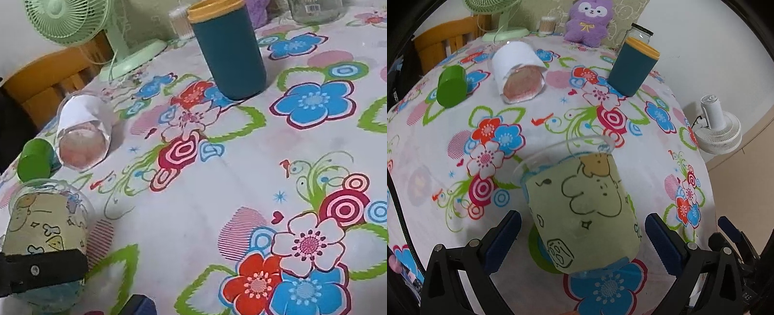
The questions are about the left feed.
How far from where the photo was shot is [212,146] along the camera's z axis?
28.3 cm

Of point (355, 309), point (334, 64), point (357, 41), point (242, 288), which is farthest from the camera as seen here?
point (357, 41)

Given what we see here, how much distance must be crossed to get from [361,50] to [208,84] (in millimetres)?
196

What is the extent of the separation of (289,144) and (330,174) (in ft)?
0.166

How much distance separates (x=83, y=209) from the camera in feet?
0.785

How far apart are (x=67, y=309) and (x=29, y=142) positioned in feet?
0.958

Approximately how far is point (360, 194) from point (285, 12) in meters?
0.539

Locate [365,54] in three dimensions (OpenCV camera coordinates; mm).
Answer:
(187, -126, 321)

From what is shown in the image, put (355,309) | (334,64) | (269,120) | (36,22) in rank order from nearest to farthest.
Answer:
1. (355,309)
2. (269,120)
3. (334,64)
4. (36,22)

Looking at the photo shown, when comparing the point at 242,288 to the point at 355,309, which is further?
the point at 242,288

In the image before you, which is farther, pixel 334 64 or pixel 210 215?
pixel 334 64

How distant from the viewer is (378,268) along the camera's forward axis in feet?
0.435

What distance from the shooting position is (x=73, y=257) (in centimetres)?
17.6

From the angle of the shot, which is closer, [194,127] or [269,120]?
[269,120]

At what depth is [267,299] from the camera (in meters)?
0.149

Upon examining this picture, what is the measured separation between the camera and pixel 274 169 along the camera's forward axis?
0.225 meters

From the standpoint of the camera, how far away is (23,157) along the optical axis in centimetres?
39.5

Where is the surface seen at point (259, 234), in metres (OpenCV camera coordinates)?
(0.039, 0.046, 0.185)

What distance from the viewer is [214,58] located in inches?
12.58

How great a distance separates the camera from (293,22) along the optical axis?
51.4cm

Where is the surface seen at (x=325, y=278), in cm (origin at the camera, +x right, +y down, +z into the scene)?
(6.5, 6.0, 14.3)

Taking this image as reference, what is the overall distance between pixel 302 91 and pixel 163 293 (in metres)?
0.225

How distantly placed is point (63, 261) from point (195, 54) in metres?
0.467
